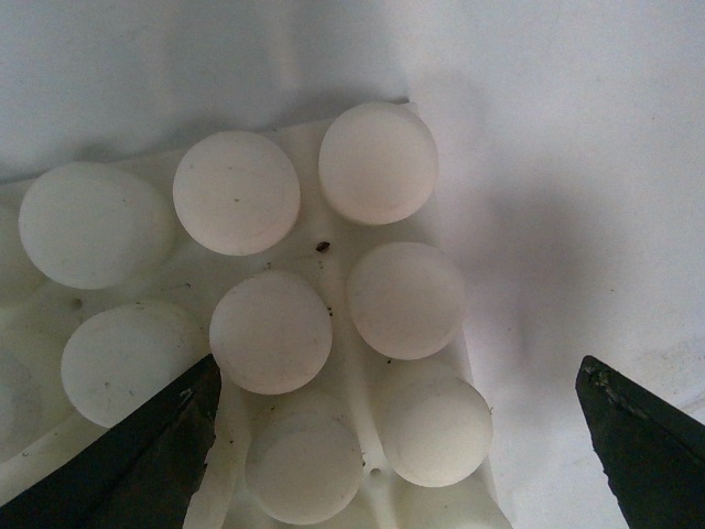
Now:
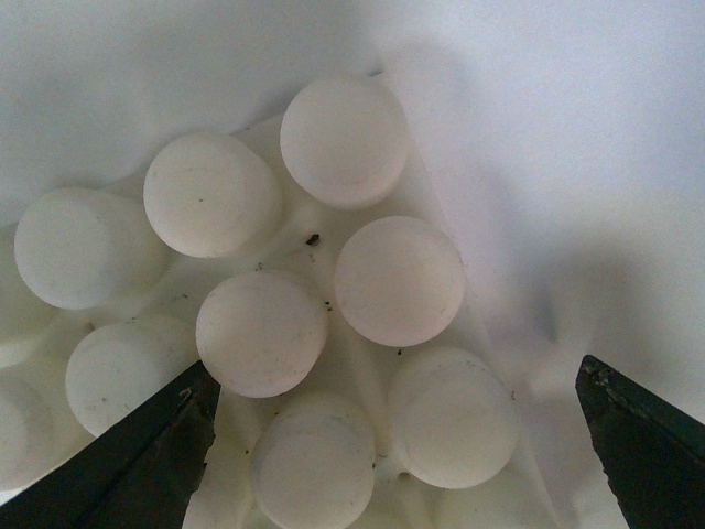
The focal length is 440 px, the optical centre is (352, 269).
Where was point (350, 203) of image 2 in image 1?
moved
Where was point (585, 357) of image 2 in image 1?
on the gripper
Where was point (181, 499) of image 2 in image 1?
on the gripper
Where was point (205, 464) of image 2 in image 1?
on the gripper
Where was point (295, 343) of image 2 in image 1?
moved
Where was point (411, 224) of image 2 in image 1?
moved
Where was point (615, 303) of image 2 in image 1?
out of view
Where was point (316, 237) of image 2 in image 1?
moved
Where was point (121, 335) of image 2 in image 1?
moved
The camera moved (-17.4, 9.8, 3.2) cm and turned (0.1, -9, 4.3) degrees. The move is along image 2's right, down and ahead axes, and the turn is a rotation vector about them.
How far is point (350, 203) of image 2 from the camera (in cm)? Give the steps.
In image 1: it moved, so can't triangulate
Estimated depth ~ 8.7 cm
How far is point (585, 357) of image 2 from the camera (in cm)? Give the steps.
In image 1: it moves with the camera, so can't triangulate
Estimated depth ~ 9.9 cm
